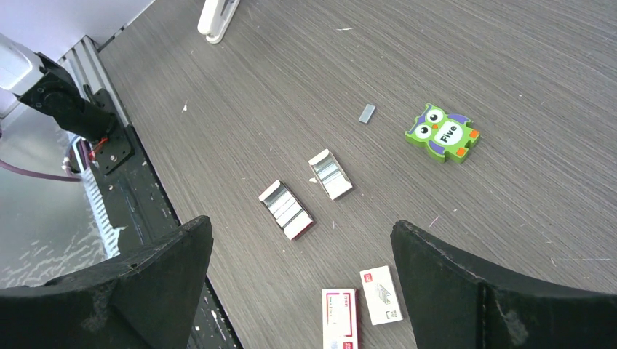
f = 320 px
will need to grip the green owl eraser, how wide is it
The green owl eraser: about 67 millimeters.
